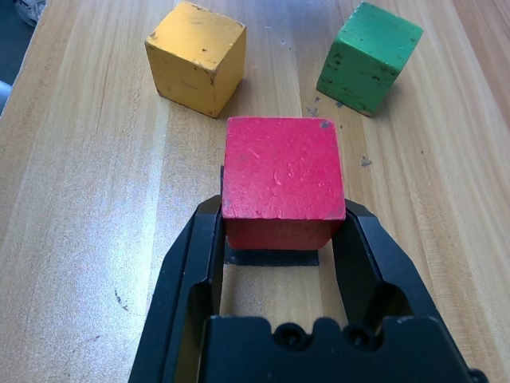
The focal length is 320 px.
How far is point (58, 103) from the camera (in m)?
0.183
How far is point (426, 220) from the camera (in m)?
0.171
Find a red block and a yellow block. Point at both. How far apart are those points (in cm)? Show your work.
Red block: at (284, 203), depth ≈ 10.4 cm
Yellow block: at (197, 45), depth ≈ 15.8 cm
Offset in the image plane ≈ 8.6 cm
Depth offset = 15.8 - 10.4 = 5.4 cm
Straight-line distance = √(offset in the image plane² + depth offset²) = √(8.6² + 5.4²) = 10.2 cm
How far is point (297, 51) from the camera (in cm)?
21.8
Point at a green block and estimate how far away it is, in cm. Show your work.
Position in the image: (370, 51)
Edge pixels: (335, 40), (397, 74)
Size in pixels = √((397 - 335)² + (74 - 40)²) = 71 px
Real size ≈ 3.8 cm
Depth = focal length × real size / size in pixels = 320 × 3.8 / 71 = 17.1 cm
